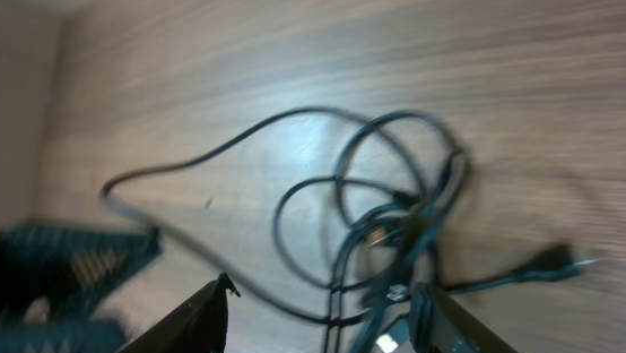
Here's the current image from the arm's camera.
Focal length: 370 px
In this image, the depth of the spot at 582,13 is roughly 0.248m.
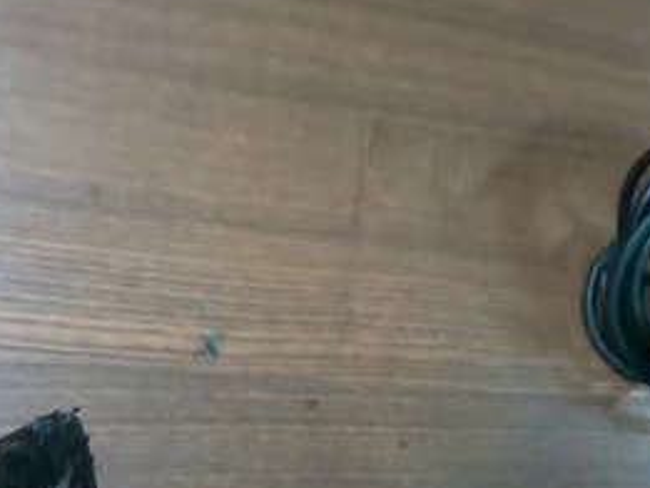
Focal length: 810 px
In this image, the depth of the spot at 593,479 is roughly 0.321m.
